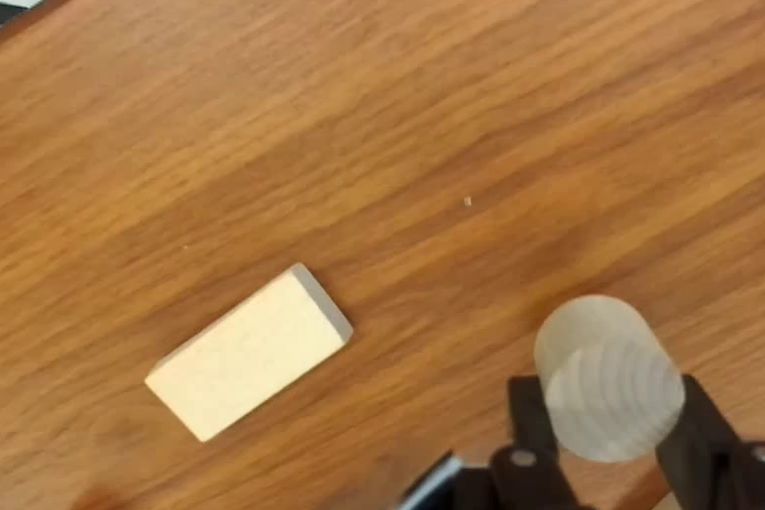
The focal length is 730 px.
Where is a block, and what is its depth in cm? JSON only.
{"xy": [283, 331], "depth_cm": 22.2}
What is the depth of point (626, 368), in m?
0.16
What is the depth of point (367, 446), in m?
0.25
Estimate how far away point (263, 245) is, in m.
0.23
